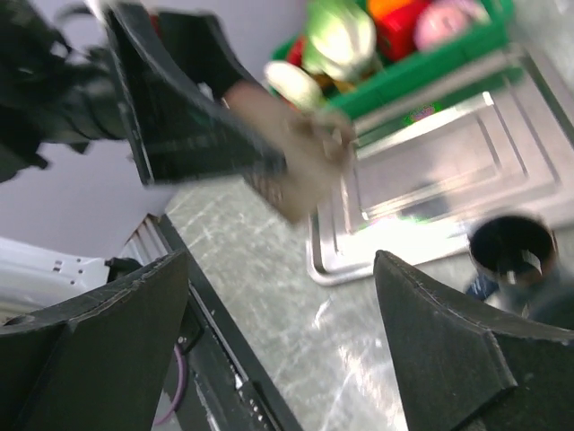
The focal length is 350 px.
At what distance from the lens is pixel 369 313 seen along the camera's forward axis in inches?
16.55

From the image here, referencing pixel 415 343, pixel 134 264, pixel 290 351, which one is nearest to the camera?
pixel 415 343

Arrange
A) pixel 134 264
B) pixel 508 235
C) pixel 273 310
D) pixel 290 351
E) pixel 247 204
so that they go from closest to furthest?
1. pixel 508 235
2. pixel 290 351
3. pixel 273 310
4. pixel 134 264
5. pixel 247 204

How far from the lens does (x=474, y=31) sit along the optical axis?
432 mm

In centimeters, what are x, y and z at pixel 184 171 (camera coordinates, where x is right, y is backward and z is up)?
(-6.7, -21.5, 2.5)

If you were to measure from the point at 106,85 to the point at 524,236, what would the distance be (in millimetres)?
349

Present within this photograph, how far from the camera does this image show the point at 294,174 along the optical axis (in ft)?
0.666

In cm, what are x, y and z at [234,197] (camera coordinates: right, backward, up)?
(-11.4, -67.8, 3.0)

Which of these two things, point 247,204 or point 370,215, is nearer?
point 370,215

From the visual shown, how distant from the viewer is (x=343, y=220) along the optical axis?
19.75 inches

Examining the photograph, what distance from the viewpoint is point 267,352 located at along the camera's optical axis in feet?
1.581

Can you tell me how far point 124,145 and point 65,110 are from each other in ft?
1.804

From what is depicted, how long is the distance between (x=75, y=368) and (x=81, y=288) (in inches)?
19.57

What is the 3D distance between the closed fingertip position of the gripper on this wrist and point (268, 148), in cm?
7.5

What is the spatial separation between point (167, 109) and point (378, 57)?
434 millimetres

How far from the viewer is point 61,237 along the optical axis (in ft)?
2.505

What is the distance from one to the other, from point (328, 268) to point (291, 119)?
30.7cm

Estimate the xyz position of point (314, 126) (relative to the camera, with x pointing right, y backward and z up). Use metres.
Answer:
(0.011, -0.197, 0.049)

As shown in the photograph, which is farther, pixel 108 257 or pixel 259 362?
pixel 108 257

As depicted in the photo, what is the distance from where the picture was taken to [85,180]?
73.6 cm

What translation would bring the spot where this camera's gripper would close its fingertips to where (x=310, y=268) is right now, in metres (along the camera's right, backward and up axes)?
(0.029, -0.347, -0.058)

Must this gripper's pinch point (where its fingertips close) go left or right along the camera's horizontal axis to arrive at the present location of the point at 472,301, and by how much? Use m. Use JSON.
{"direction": "right", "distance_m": 0.051}

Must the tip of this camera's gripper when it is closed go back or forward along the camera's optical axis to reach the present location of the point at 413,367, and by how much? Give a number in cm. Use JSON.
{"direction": "back", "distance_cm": 5.1}

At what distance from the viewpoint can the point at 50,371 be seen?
0.213ft

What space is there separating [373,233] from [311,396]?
0.704 feet

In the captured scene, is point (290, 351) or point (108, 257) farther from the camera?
point (108, 257)

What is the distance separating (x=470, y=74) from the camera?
0.475m
